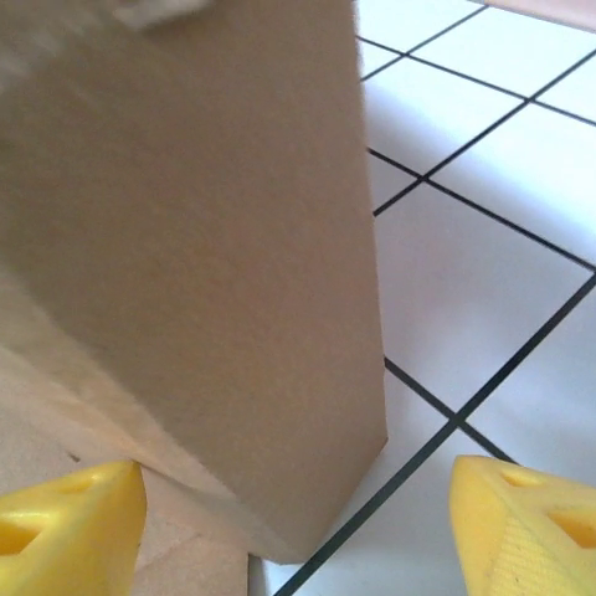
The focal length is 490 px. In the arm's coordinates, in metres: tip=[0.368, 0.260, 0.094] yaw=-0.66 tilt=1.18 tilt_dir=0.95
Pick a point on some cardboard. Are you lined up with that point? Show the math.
Cardboard: pixel (132, 235)
Going straight down, the gripper lands at: (321, 581)
Offset right in the image: about -0.011 m
Offset up in the image: about 0.004 m
Image right, in the arm's axes = (cos(yaw), sin(yaw)) = (cos(-0.66), sin(-0.66)) = (0.790, -0.613)
Image up, in the arm's axes = (-sin(yaw), cos(yaw)) = (0.613, 0.790)
Move = offset right * image right + offset up * image up = -0.011 * (0.790, -0.613) + 0.004 * (0.613, 0.790) = (-0.006, 0.010) m
Target = tip + move = (0.368, 0.260) + (-0.006, 0.010) = (0.362, 0.270) m
Length of the move = sqrt((-0.006)^2 + 0.010^2) = 0.012 m
Lined up (within 0.02 m)? 0.012 < 0.02, so yes
